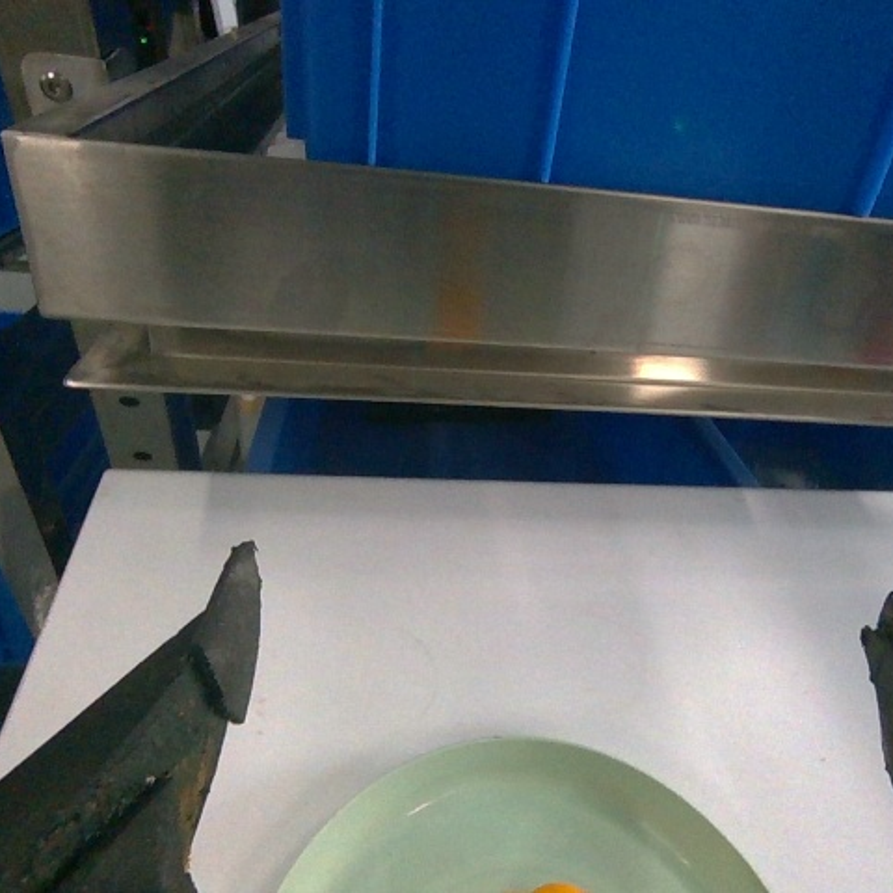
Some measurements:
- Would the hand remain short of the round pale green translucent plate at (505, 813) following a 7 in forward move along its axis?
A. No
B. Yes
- A. No
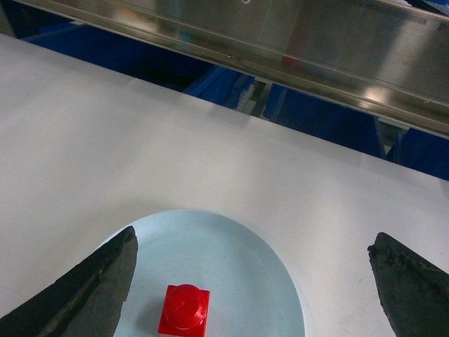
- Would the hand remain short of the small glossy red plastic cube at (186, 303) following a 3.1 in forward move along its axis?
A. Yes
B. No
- B. No
